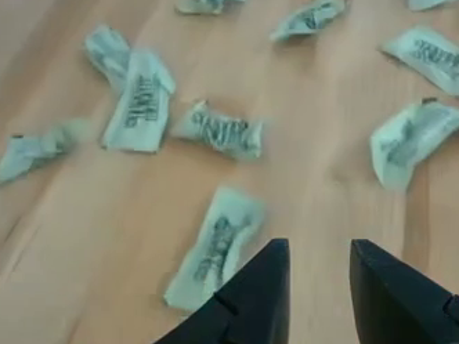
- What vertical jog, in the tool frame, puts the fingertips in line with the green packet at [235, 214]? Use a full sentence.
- For the arm to point straight at the green packet at [235, 214], its up/down shift in the end effector's frame is 0.031 meters down.
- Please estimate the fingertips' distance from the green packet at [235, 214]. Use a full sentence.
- The green packet at [235, 214] sits 0.109 meters from the gripper's fingertips.
